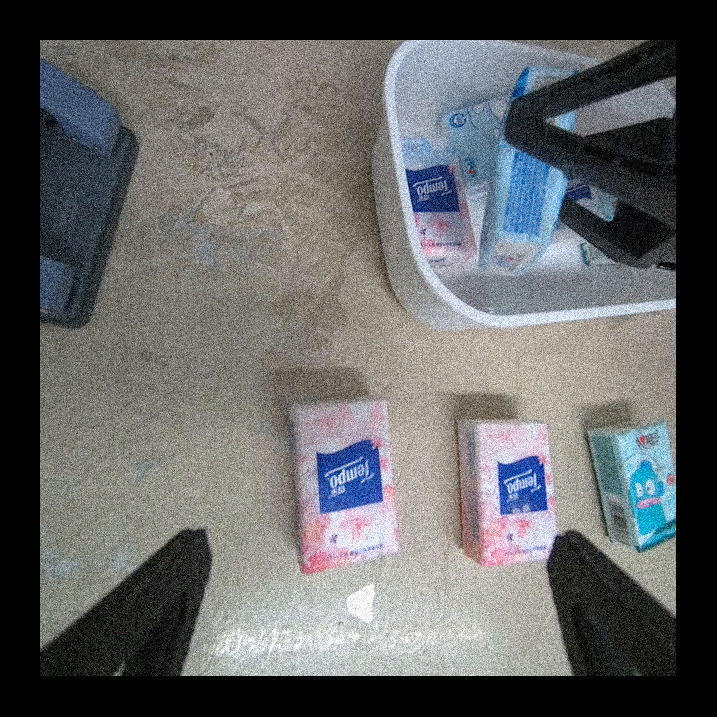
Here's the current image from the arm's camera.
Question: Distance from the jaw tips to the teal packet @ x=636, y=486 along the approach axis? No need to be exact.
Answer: 4 inches.

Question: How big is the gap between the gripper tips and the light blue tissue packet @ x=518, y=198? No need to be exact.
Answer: 6 inches.

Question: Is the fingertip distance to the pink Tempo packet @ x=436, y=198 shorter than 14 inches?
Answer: Yes.

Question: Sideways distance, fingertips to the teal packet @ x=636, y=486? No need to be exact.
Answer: Right: 7 inches.

